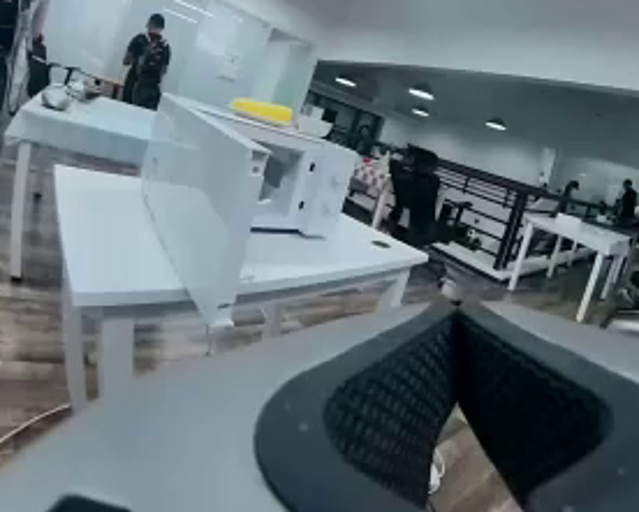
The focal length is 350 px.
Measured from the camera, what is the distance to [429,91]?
5.336 m

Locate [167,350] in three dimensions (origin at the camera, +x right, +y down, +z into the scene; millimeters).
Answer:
(-705, 453, 1759)

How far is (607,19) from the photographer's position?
6.568 ft

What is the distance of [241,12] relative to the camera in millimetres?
5072

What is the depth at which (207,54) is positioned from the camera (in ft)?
17.022

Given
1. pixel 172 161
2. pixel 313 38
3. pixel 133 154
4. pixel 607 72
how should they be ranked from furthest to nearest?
1. pixel 313 38
2. pixel 607 72
3. pixel 133 154
4. pixel 172 161

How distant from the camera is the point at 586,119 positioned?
4102mm

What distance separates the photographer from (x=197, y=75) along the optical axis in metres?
5.284

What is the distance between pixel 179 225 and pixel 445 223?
100.84 inches

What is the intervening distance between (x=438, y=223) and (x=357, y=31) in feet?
13.615

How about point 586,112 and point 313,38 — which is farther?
point 313,38

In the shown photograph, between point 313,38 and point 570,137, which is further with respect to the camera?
point 313,38

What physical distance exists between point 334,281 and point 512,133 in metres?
5.235

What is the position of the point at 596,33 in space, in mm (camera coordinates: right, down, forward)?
(2559, -2030, 2132)

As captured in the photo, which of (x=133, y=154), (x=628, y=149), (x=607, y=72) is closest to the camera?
(x=133, y=154)

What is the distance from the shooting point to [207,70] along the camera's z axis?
5.315 m

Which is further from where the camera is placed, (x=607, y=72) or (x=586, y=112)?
(x=586, y=112)

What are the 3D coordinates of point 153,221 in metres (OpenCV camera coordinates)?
(-0.374, -0.061, 0.828)

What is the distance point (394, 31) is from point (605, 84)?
327.9 centimetres

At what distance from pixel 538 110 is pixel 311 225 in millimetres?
5233

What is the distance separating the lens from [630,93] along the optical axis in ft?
6.694

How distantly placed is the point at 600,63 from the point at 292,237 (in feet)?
10.897

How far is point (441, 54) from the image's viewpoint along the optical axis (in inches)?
147.18
